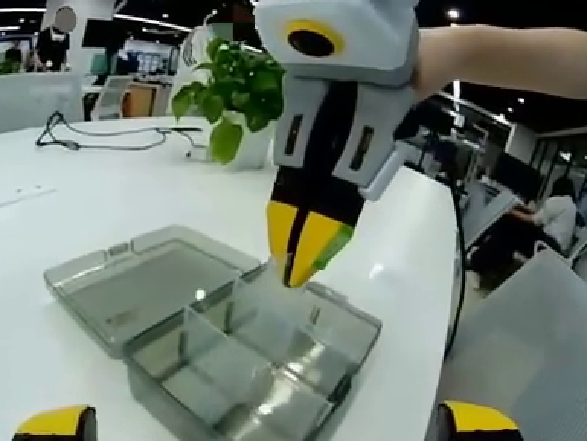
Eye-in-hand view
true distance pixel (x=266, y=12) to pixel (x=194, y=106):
569 mm.
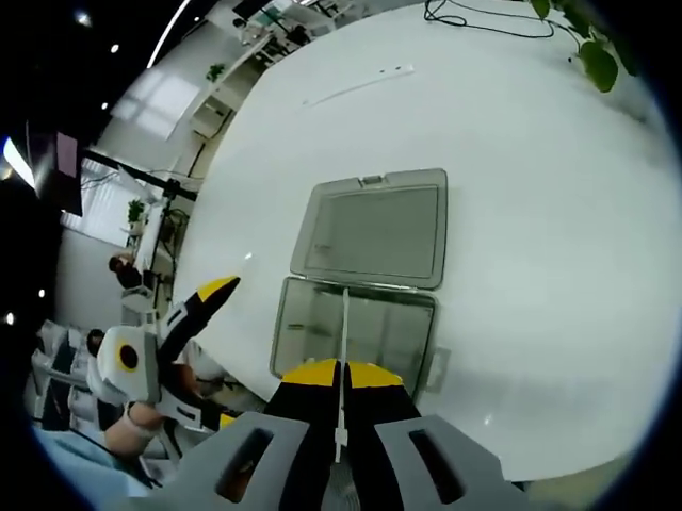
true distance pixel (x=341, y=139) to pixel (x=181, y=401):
403 mm.
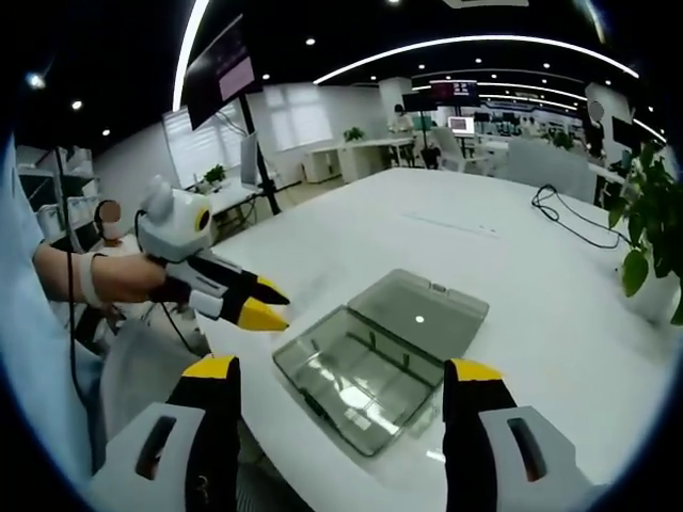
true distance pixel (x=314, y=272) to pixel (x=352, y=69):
5870 mm.
